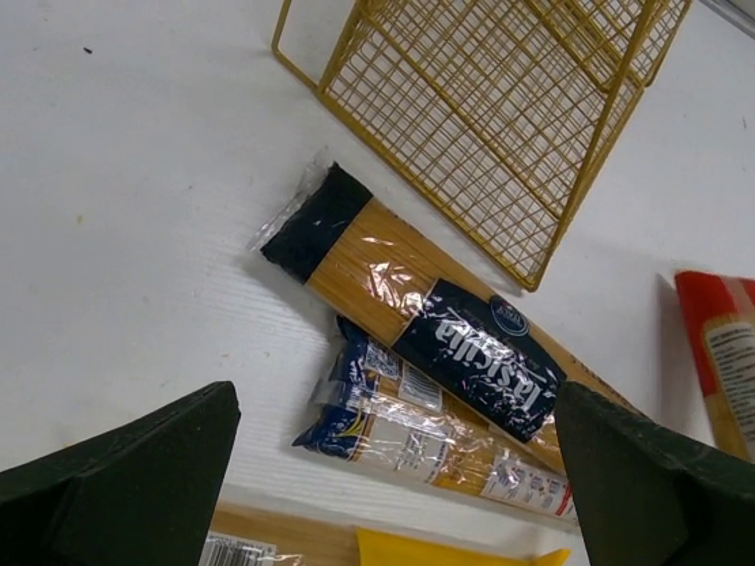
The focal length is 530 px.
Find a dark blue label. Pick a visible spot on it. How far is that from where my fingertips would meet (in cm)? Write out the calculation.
Where the fingertips would meet: pixel (392, 392), depth ≈ 14.9 cm
Dark blue label: pixel (471, 343), depth ≈ 31.3 cm
Forward = object depth − fingertip depth = 31.3 − 14.9 = 16.4 cm
Right of the fingertips ≈ 4.0 cm
Down from the fingertips ≈ -1.1 cm
Total distance = √(forward² + right² + down²) = √(16.4² + 4.0² + (-1.1)²) = 16.9 cm
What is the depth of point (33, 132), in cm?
26.8
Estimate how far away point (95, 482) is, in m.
0.086
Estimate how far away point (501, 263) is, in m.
0.384
